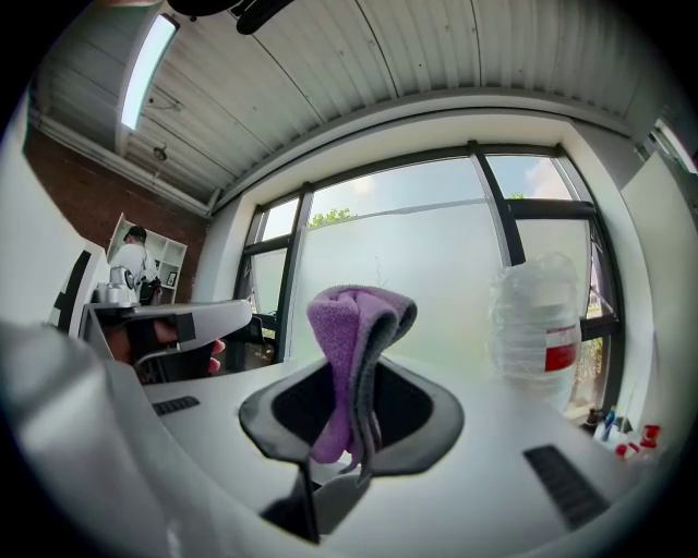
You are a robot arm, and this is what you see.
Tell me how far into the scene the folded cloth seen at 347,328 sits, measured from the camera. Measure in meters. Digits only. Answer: 0.1
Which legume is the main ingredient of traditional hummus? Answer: Chickpeas
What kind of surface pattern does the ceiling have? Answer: Ridged, panelled lines
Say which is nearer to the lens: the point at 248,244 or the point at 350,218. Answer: point at 350,218
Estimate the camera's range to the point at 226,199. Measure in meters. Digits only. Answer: 2.1
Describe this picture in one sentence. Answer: A fisheye view of a room shows a gripper holding a purple and grey cloth above a white surface, with large windows behind it and a person in a cap off to the left.
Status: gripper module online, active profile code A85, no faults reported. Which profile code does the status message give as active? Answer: A85
